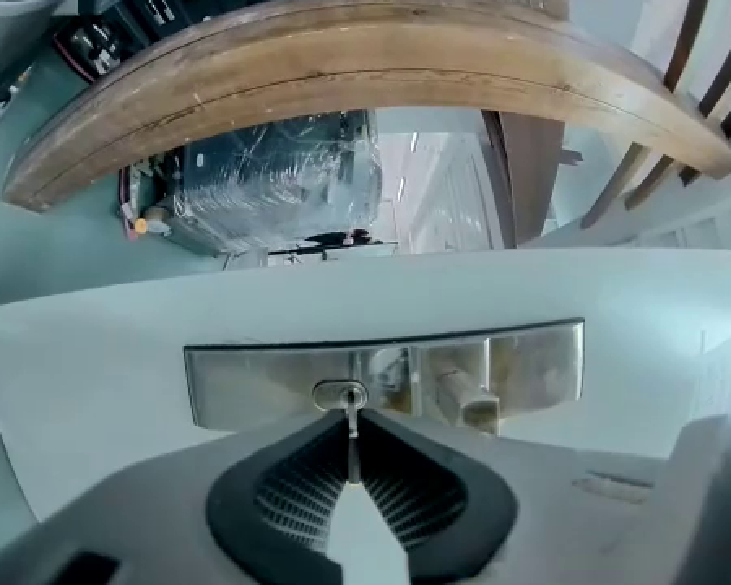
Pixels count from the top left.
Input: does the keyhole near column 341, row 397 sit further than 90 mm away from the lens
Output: Yep.
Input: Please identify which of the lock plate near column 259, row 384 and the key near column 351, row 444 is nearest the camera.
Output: The key.
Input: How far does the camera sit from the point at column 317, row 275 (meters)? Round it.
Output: About 0.17 m.
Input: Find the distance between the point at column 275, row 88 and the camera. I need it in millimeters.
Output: About 291 mm.
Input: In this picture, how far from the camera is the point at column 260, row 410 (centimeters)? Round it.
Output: About 16 cm.
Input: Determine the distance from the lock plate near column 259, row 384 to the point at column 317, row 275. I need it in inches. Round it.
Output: About 3 in.
